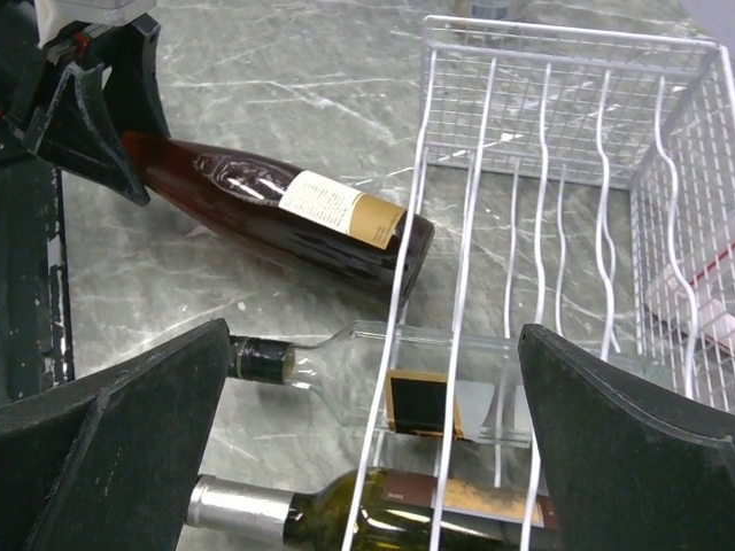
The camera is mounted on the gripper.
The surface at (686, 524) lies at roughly 6 centimeters from the camera.
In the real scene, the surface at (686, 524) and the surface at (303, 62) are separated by 56 centimeters, point to point.
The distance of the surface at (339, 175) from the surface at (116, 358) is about 24 centimeters.
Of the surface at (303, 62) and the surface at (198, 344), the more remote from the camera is the surface at (303, 62).
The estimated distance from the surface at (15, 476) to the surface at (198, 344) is 6 centimeters.
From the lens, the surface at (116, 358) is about 39 centimeters away.
